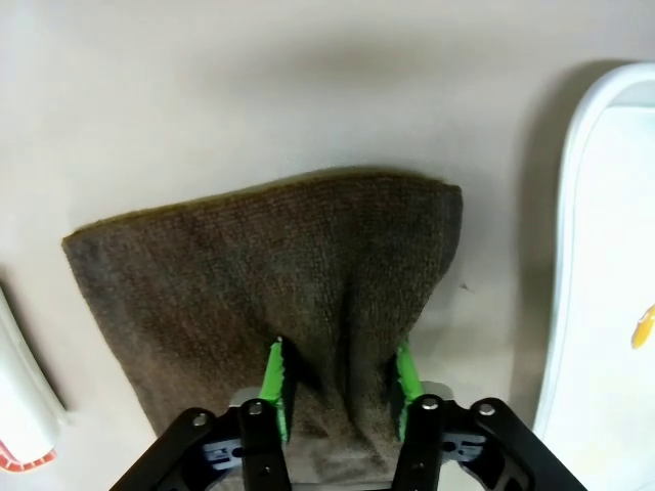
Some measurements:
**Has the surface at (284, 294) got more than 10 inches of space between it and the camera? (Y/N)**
N

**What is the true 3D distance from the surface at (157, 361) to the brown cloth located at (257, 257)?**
About 3.2 inches apart.

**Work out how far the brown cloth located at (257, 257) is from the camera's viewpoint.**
5.6 inches, roughly.

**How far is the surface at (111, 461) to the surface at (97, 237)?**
It comes to 7.4 inches.

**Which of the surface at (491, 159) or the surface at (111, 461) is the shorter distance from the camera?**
I'd say the surface at (491, 159).

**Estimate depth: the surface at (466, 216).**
Close to 5.4 inches.

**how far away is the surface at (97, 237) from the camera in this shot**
It's 5.8 inches away.

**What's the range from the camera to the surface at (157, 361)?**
I'd say 6.6 inches.

